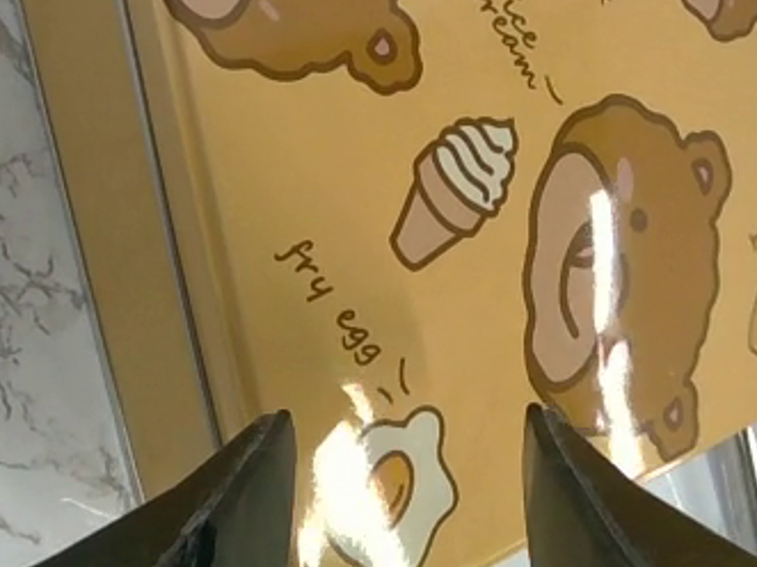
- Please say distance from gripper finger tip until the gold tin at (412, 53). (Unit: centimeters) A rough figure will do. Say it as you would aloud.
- Eight centimetres.
